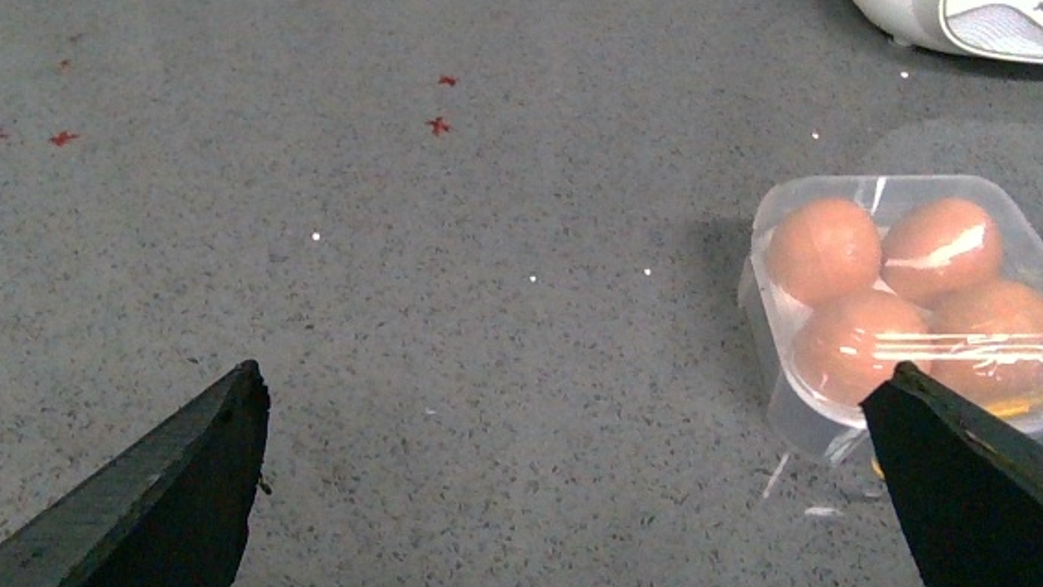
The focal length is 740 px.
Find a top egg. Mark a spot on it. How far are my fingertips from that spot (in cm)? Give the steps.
Where the fingertips would meet: at (565, 389), depth ≈ 10.2 cm
Top egg: at (942, 250), depth ≈ 27.6 cm
Ahead = object depth − fingertip depth = 27.6 − 10.2 = 17.4 cm
Right of the fingertips ≈ 15.8 cm
Down from the fingertips ≈ -1.5 cm
Straight-line distance = √(ahead² + right² + down²) = √(17.4² + 15.8² + (-1.5)²) = 23.6 cm
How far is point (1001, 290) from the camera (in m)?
0.252
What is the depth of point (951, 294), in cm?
26.9
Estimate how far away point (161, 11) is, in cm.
52.0
